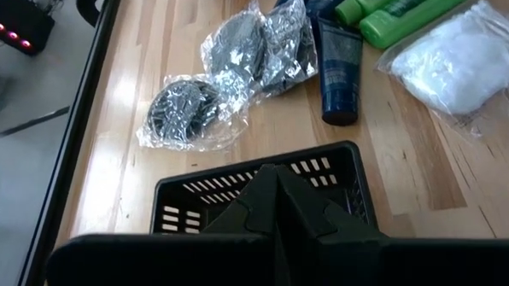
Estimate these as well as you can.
(1) How far forward until the jaws are level with the basket at (195, 195)?
[a] 10.7cm
[b] 17.0cm
[c] 6.7cm
Solution: a
(2) vertical offset of the basket at (195, 195) from the tool axis in the end effector's frame?
[a] down 7.4cm
[b] up 7.4cm
Solution: a
(3) TCP to the dark blue tube at (342, 42), side/vertical/depth components?
[a] left 7.0cm, then up 4.9cm, then forward 15.9cm
[b] right 7.0cm, then down 4.9cm, then forward 15.9cm
[c] left 7.0cm, then down 4.9cm, then forward 15.9cm
[d] right 7.0cm, then up 4.9cm, then forward 15.9cm
Solution: d
(4) How far is the basket at (195, 195) laterally from where the fingertips are?
[a] right 5.7cm
[b] left 5.7cm
Solution: b
